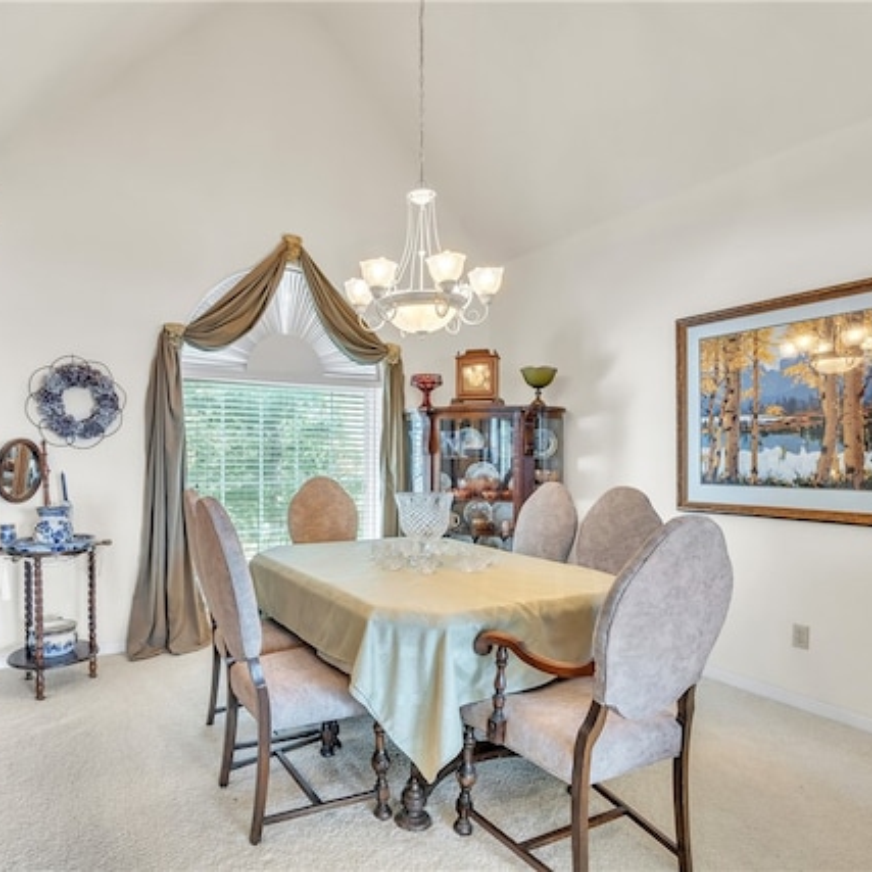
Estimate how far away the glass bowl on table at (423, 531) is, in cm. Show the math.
Edge pixels: (424, 491), (424, 572)
True size ~ 35.4 cm
Size in the image = 572 - 491 = 81 px
Focal length ~ 660 px
Depth = focal length * true size / size in the image = 660 * 35.4 / 81 = 288.4 cm
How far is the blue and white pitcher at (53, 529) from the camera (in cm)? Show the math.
Edge pixels: (53, 504), (53, 548)
True size ~ 23.7 cm
Size in the image = 548 - 504 = 44 px
Depth = focal length * true size / size in the image = 660 * 23.7 / 44 = 355.5 cm
